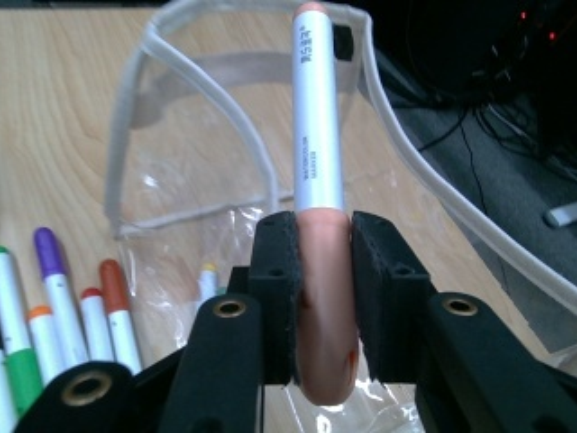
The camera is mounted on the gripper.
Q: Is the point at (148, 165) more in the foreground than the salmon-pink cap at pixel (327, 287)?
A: no
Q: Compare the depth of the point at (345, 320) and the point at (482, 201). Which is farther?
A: point at (482, 201)
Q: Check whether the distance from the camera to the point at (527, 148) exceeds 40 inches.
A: yes
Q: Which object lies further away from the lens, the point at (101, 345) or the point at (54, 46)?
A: point at (54, 46)
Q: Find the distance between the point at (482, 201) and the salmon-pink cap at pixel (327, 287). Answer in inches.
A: 61.7
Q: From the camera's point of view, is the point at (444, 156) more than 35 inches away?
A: yes
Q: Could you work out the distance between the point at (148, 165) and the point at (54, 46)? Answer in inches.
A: 7.9
